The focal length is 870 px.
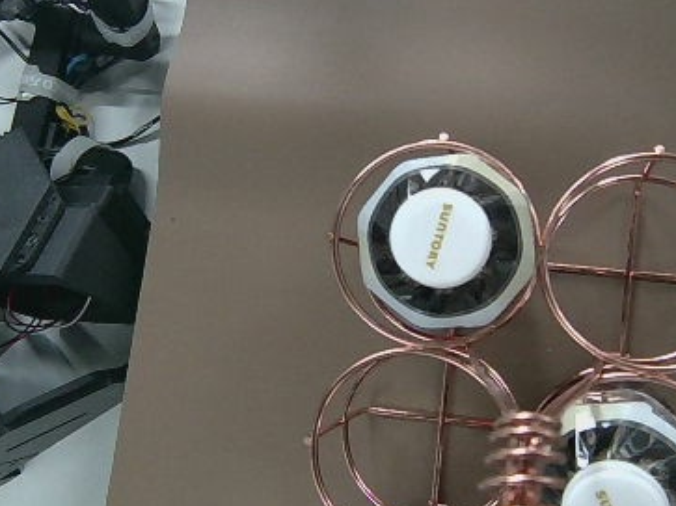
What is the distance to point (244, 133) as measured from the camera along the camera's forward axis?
1.654 ft

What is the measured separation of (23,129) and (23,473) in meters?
0.25

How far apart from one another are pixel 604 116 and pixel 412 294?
0.22 metres

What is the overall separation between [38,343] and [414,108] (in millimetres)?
328

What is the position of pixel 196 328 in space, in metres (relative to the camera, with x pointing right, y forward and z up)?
(-0.082, 0.502, -0.044)

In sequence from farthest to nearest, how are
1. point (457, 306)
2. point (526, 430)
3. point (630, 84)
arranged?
point (630, 84)
point (457, 306)
point (526, 430)

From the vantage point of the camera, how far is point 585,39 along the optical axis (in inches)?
18.30

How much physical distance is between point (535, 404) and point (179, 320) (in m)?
0.21

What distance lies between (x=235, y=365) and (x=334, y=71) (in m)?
0.18

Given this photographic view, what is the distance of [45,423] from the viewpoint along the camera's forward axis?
0.51m

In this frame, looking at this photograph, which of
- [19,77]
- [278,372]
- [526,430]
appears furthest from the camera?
[19,77]

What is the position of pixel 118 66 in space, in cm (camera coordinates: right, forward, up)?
(-16.2, 63.7, 13.8)

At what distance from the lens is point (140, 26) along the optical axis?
589 millimetres

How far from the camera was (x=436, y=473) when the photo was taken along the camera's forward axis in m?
0.46

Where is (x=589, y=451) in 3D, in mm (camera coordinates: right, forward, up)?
(78, 268, -61)

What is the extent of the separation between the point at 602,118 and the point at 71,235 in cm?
30.5

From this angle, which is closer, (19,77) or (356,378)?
(356,378)

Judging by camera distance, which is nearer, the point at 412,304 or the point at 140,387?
the point at 412,304

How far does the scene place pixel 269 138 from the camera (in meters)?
0.50

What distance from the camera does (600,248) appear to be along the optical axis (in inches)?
17.97

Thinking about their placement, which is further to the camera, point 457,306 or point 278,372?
point 278,372

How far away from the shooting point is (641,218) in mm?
453

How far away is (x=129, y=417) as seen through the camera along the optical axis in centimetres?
50.7
